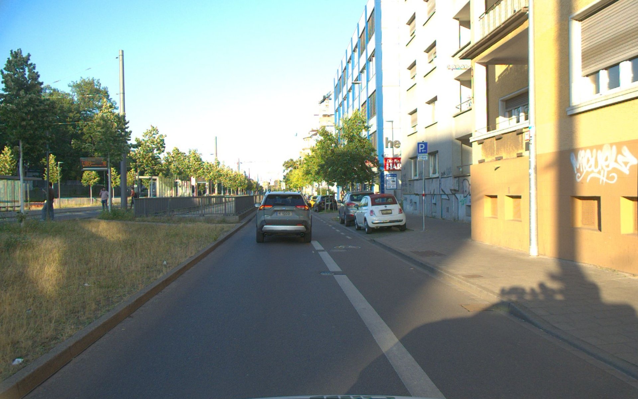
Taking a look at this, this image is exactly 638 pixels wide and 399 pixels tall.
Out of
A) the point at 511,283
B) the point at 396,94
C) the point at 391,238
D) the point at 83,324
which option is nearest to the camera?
the point at 83,324

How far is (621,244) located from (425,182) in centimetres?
2179

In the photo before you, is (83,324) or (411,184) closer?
(83,324)

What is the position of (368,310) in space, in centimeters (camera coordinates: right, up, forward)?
(58, -146, 716)

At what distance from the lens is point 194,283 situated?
9.43 m

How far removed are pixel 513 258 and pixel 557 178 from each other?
6.07 ft

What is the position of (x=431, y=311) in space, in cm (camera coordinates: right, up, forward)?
(143, -146, 714)

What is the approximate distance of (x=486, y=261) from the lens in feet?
36.6

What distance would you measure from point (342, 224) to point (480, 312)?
20.8 m

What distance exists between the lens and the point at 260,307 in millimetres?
7441

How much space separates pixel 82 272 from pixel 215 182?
6961cm

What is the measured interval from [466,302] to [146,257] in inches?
303

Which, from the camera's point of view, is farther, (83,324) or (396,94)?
(396,94)

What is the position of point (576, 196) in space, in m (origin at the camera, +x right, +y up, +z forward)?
(5.04, 0.00, 10.71)

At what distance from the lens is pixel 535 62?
1174 centimetres

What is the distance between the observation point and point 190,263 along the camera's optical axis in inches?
453

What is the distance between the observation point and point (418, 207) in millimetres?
32788

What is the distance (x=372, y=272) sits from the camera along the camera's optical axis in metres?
10.7

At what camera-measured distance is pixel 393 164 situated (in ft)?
145

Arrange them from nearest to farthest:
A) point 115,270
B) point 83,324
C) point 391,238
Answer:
point 83,324, point 115,270, point 391,238

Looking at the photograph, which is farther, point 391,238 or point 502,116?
point 502,116

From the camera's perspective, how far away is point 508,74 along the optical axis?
1962cm

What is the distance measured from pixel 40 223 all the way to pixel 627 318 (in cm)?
2105
